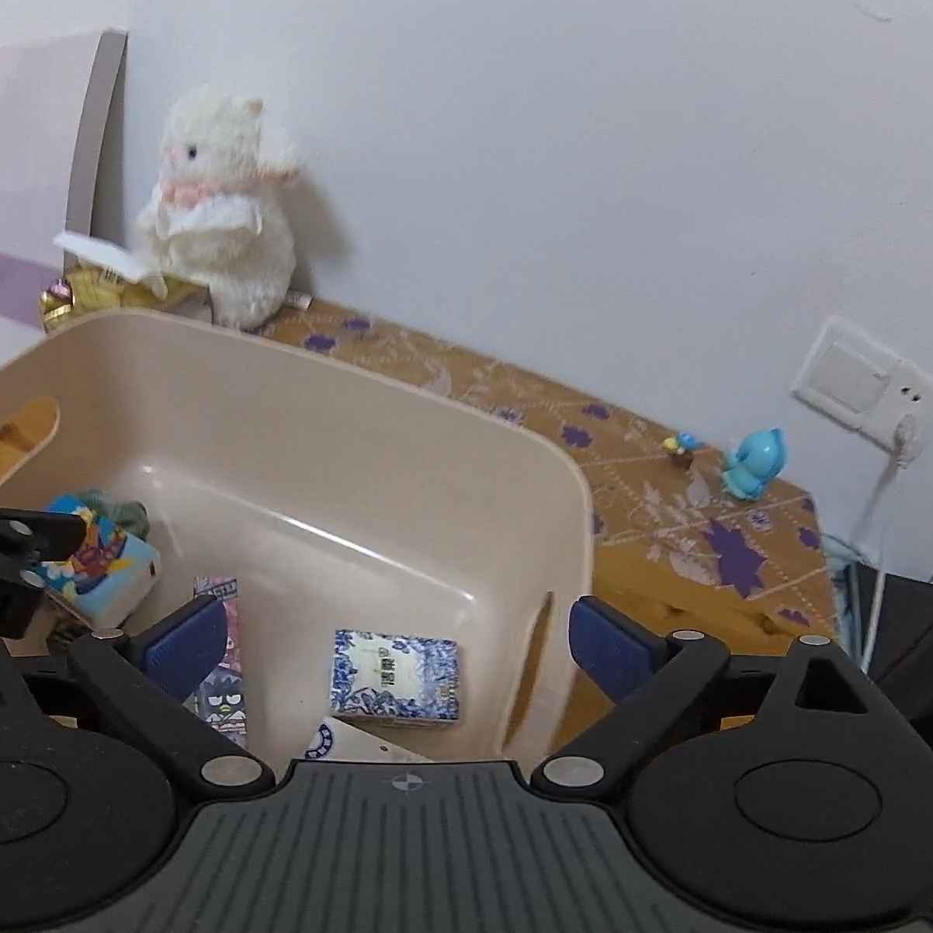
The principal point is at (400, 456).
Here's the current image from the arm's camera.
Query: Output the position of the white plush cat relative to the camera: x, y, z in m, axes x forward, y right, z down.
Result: (0.446, -0.155, -0.222)
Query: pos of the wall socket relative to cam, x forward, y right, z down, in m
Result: (0.416, 0.432, -0.084)
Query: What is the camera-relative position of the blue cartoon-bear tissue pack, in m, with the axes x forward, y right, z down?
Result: (0.237, -0.137, 0.039)
